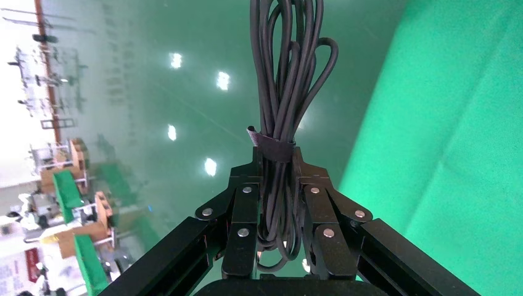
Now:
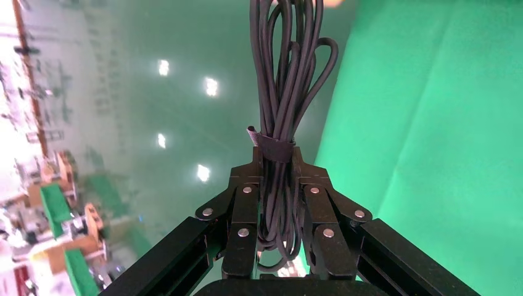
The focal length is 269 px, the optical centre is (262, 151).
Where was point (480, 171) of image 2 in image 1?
out of view
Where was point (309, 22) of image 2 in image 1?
on the gripper
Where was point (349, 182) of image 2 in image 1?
[386, 169]
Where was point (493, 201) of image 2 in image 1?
out of view
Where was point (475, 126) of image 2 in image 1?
out of view
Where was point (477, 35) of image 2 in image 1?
out of view
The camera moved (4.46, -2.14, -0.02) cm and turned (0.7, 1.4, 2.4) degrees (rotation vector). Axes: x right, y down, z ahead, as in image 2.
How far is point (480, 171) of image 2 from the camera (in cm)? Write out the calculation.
Same point in image 1: out of view, so can't triangulate
Estimated depth: about 28.8 cm
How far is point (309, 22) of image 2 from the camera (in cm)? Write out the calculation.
Same point in image 1: it moves with the camera, so can't triangulate
Estimated depth: about 13.0 cm
